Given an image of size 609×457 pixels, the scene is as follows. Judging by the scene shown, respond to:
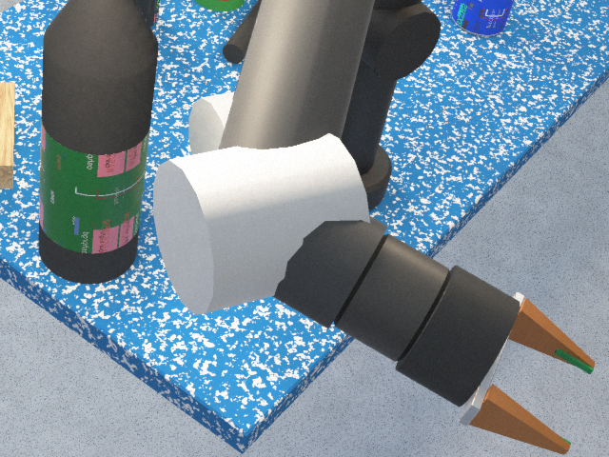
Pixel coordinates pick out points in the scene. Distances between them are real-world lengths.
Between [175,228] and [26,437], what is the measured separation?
121.2 cm

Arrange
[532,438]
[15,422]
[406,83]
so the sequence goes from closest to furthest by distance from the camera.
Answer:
[532,438], [406,83], [15,422]

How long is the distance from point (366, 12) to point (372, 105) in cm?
31.2

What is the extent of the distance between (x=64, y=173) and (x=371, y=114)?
297 millimetres

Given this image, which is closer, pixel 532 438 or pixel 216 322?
pixel 532 438

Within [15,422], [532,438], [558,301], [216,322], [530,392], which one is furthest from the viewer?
[558,301]

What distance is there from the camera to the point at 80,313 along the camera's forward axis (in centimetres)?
105.2

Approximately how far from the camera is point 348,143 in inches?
45.26

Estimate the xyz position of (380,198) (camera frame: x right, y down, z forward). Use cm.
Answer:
(7.4, -2.9, 119.9)

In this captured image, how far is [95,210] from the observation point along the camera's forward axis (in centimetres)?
101.2

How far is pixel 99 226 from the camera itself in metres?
1.026

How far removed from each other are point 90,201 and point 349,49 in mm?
313

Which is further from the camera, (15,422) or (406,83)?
(15,422)

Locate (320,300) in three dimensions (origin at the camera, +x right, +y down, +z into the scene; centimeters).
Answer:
(0.9, 4.3, 72.2)

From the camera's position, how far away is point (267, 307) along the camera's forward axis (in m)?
1.093

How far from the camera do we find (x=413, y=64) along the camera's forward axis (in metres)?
1.086

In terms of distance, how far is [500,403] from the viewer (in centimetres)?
70.6

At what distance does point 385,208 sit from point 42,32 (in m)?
0.421

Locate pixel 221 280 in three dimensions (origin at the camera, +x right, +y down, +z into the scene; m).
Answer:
(-0.048, 0.030, 0.700)

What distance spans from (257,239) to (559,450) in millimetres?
216

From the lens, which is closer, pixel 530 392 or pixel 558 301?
pixel 530 392

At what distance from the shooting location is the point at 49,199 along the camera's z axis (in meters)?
1.020

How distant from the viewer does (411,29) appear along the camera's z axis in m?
1.049
